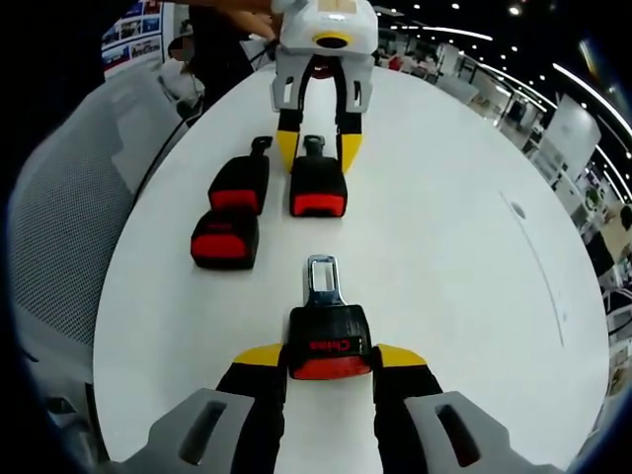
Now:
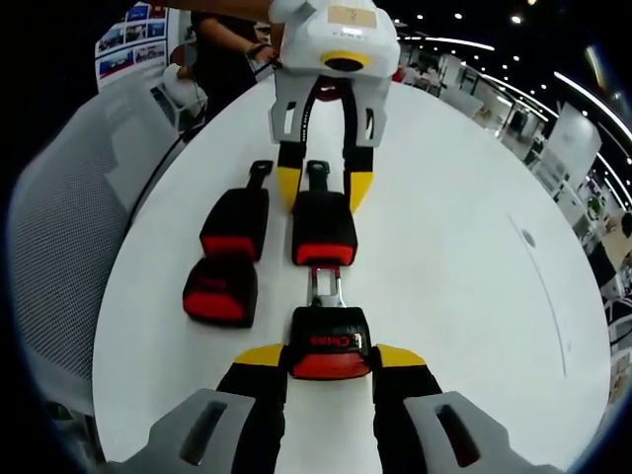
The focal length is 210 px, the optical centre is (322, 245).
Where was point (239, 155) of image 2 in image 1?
[240, 133]
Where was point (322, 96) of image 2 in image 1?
[316, 74]
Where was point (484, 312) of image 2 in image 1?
[473, 267]
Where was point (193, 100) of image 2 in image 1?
[189, 91]
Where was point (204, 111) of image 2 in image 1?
[202, 99]
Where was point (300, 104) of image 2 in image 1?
[297, 78]
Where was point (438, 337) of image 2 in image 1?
[428, 284]
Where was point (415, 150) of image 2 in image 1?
[406, 128]
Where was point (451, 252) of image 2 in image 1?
[438, 212]
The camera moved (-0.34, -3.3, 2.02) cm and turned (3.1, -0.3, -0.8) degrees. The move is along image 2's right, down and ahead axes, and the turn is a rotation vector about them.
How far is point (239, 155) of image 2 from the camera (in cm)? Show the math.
In image 1: (240, 133)
Lens distortion: too large to triangulate
Depth by eye: about 27.9 cm
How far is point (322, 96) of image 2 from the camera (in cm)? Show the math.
In image 1: (316, 74)
Lens distortion: too large to triangulate
Depth by eye: about 17.8 cm
